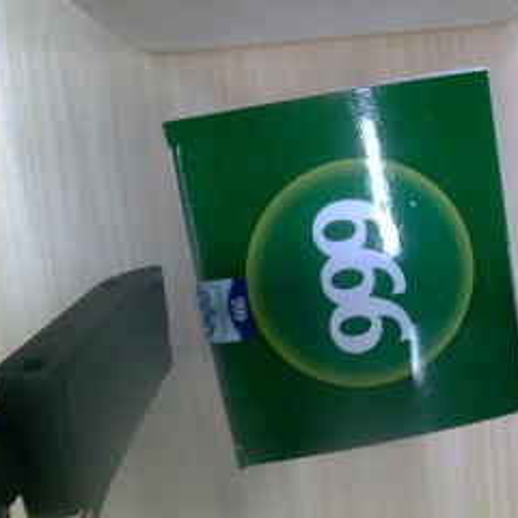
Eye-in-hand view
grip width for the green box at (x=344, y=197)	0.074m.
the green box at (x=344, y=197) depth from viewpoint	0.109m.
